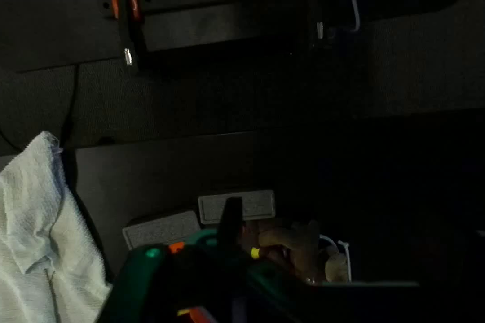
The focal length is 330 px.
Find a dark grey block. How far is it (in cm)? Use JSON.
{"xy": [166, 230], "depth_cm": 54.7}
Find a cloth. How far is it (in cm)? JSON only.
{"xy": [49, 285], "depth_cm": 56.9}
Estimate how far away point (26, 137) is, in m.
1.274
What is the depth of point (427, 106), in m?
1.291
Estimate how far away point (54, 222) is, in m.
0.550
